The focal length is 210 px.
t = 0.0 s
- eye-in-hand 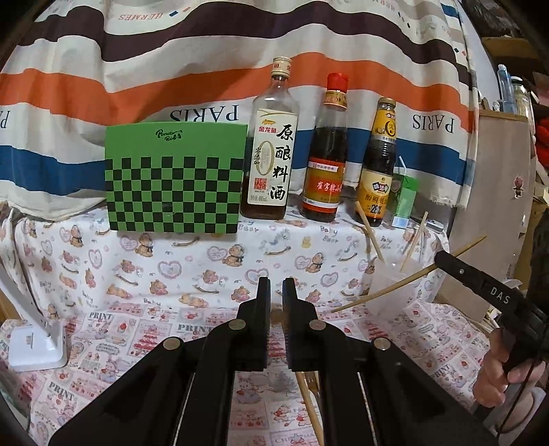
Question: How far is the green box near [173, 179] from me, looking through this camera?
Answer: 0.216 metres

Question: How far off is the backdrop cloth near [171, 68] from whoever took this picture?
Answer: 0.210 metres

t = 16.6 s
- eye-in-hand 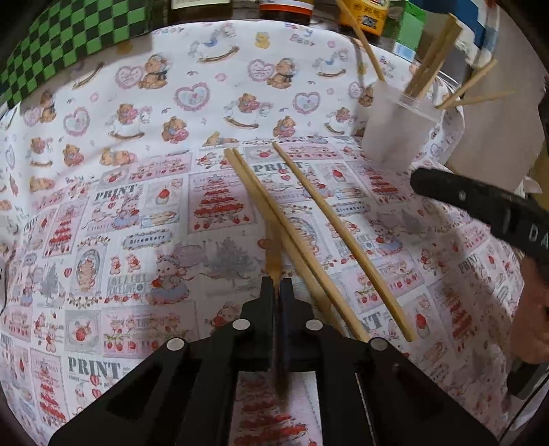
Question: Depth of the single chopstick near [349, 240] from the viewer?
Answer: 0.161 metres

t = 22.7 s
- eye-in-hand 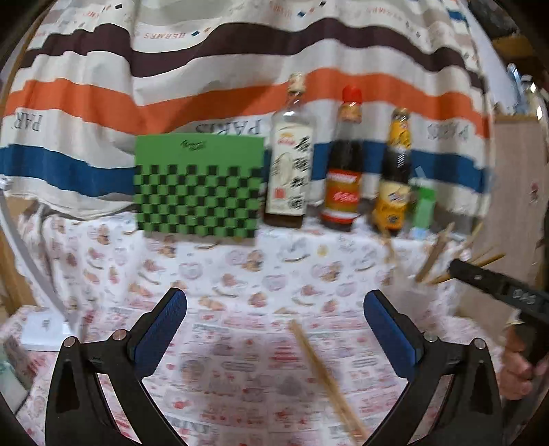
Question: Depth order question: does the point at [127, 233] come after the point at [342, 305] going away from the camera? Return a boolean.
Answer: False

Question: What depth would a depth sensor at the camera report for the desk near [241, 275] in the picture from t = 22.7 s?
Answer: 0.320 metres

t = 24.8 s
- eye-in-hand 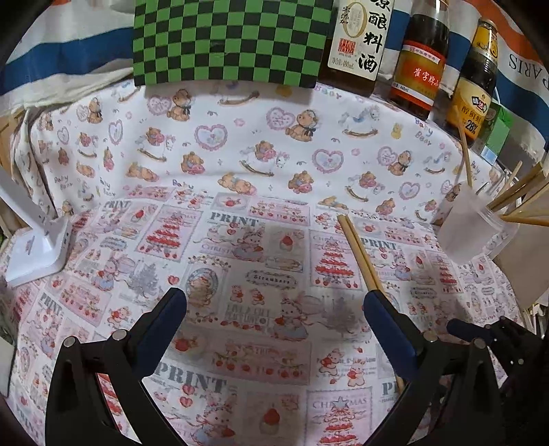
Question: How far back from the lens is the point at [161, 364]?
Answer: 0.115 metres

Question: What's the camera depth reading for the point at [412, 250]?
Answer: 0.236 metres

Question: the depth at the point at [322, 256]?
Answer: 0.211 metres

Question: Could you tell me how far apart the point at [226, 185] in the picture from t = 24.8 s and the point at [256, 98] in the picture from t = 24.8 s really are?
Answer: 0.115 metres

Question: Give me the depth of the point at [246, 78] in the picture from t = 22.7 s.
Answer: 0.298 metres

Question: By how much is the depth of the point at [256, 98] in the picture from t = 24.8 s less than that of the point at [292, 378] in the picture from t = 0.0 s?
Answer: 0.036 metres

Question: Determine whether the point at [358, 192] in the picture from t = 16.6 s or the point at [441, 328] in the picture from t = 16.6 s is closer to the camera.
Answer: The point at [441, 328] in the picture from t = 16.6 s

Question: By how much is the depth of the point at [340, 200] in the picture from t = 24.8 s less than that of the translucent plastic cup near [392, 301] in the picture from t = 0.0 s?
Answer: 0.045 metres

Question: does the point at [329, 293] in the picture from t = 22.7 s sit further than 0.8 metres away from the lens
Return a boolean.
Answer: False

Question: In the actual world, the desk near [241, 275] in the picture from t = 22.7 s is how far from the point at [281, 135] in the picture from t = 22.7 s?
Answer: 0.221 metres

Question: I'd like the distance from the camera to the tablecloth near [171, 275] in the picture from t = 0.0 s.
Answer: 0.282 metres

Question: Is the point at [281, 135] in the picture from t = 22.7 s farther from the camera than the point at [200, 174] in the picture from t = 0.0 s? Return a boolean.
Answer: True

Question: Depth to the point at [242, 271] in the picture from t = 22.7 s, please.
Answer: 0.319 metres

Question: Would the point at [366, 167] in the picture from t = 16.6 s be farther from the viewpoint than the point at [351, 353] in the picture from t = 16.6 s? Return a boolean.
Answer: True

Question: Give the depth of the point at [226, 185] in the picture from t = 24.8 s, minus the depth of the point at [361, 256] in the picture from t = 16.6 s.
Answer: 0.103 metres

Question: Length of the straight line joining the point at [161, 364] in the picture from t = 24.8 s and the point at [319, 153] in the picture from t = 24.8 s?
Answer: 0.252 metres

